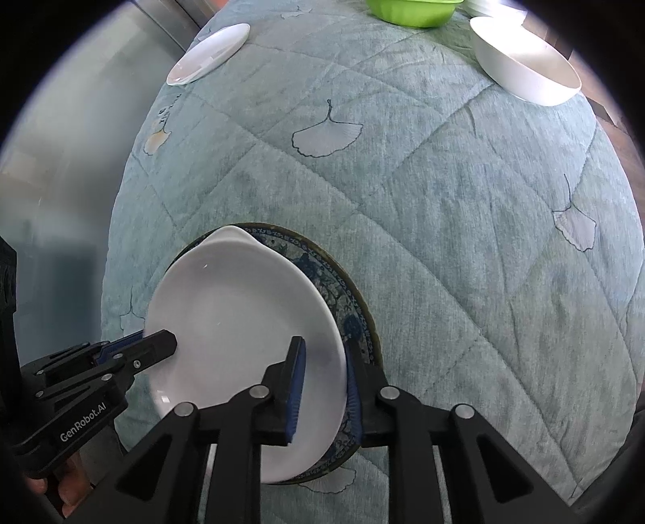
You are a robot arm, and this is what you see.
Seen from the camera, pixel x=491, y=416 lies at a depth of 10 centimetres.
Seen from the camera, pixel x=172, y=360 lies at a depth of 13 centimetres.
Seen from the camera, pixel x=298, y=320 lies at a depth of 12 centimetres.
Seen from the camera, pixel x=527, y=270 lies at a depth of 11 centimetres.
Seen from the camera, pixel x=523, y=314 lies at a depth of 11 centimetres.
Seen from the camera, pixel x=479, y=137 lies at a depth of 12 centimetres.
